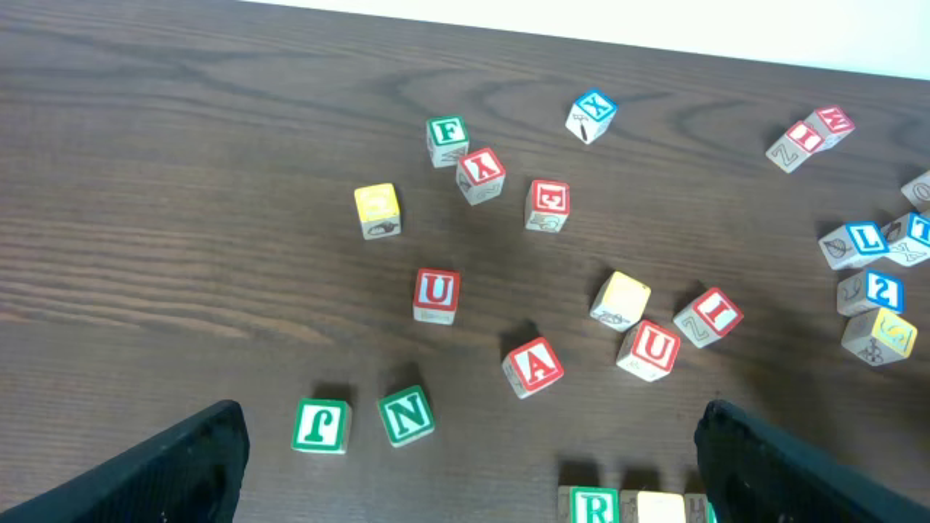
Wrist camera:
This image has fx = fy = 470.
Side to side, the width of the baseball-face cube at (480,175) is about 3.9 cm.
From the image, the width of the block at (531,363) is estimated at 3.7 cm.
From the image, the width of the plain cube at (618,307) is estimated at 3.3 cm.
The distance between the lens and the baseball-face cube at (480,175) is 38.0 cm.
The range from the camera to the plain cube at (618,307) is 34.5 cm.
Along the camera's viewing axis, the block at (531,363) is 31.9 cm out.
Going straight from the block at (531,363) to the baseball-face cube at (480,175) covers 15.5 cm.
